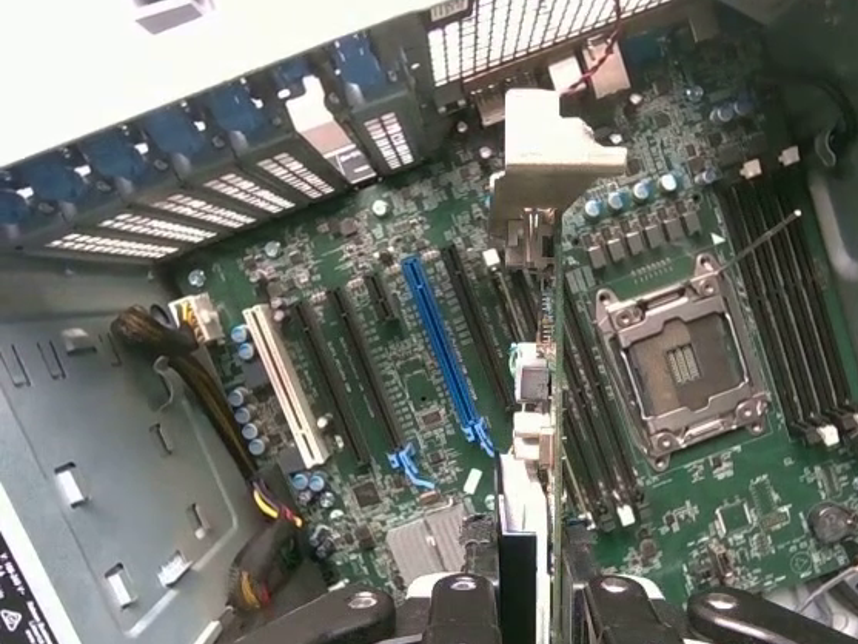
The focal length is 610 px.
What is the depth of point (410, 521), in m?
0.33
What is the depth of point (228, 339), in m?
0.31
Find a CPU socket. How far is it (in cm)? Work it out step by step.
Position in the image: (680, 347)
Opposite edges: (658, 291), (709, 438)
Apparent span = √((709 − 658)² + (438 − 291)²) = 156 px
Actual span ≈ 8.3 cm
Depth = focal length × actual span / apparent span = 610 × 8.3 / 156 = 32.5 cm
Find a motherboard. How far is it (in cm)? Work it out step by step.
Position in the image: (706, 378)
Opposite edges: (269, 467), (827, 271)
Apparent span = √((827 − 269)² + (467 − 271)²) = 591 px
Actual span ≈ 31.1 cm
Depth = focal length × actual span / apparent span = 610 × 31.1 / 591 = 32.1 cm
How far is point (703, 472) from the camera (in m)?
0.33
